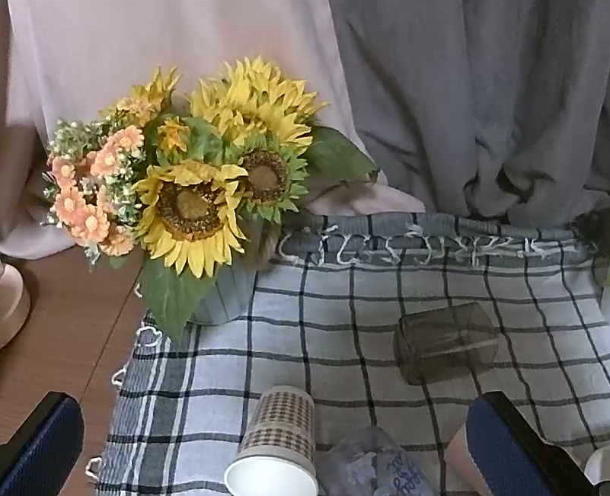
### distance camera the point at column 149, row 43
Somewhere near 47.2 cm.

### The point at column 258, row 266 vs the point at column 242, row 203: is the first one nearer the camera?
no

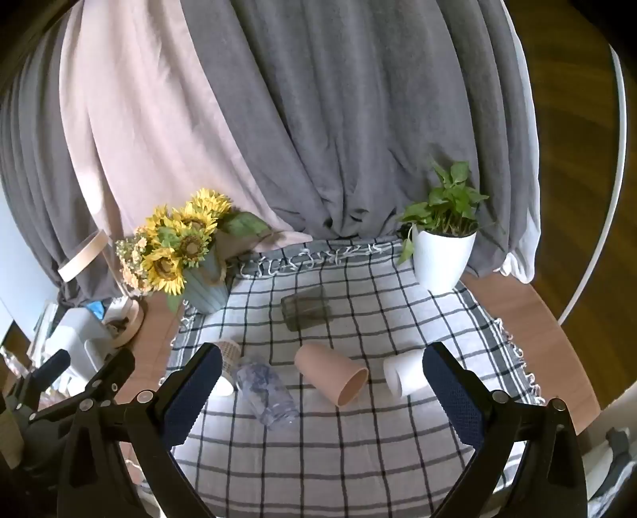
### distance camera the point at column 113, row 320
Somewhere near 51.9 cm.

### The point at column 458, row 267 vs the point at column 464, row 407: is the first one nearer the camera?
no

